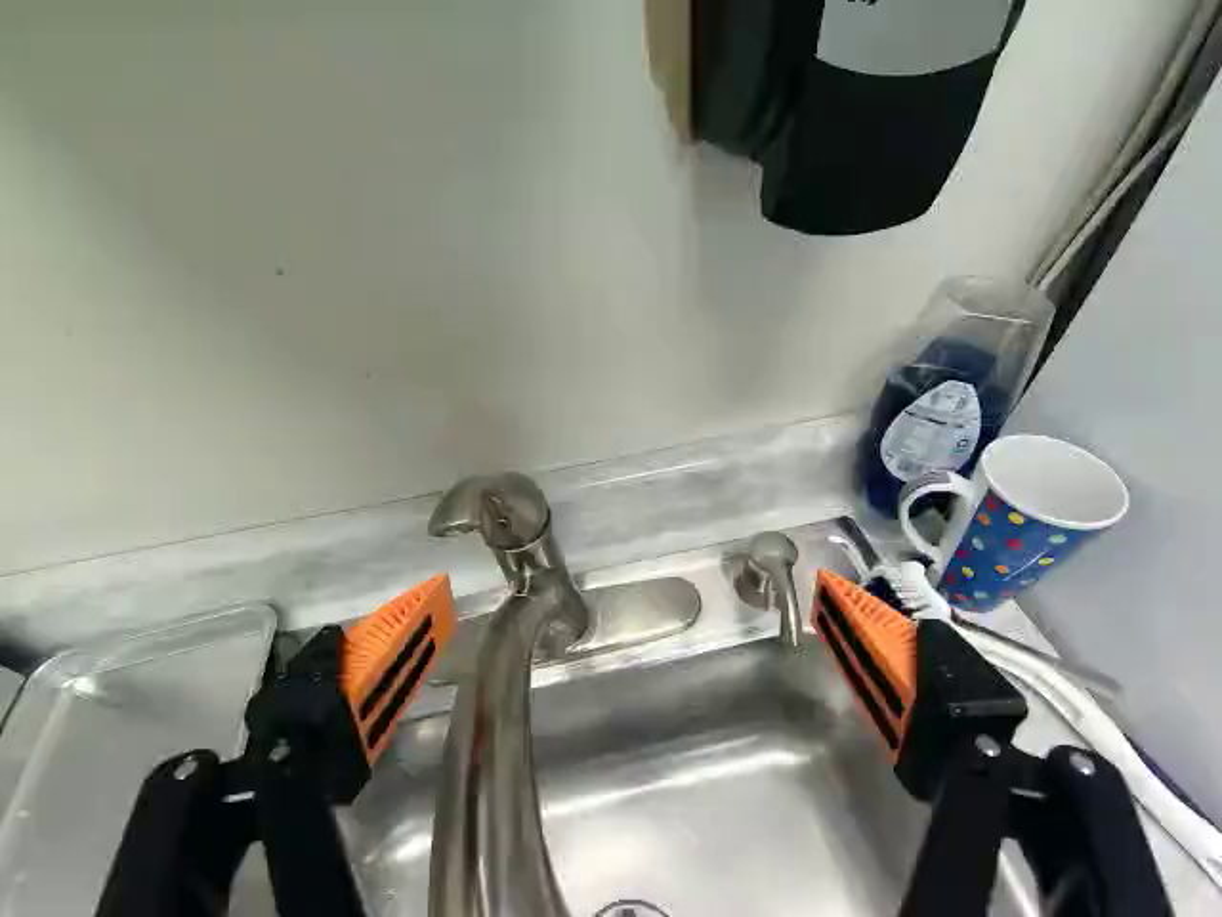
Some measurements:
<question>Right or left: which way would the shallow metal tray seen at (146, 738) need to move to be horizontally centred in the frame?</question>
<answer>right</answer>
<question>What depth direction, closer to the camera or farther from it, takes the metal faucet to the bottle?</question>
<answer>farther</answer>
<question>To get the blue mug onto the steel sink seen at (707, 793), is the required image direction down or up?</question>
<answer>down</answer>
<question>The blue mug remains still. In the picture, must the metal faucet travel down or up to get to it?</question>
<answer>up</answer>
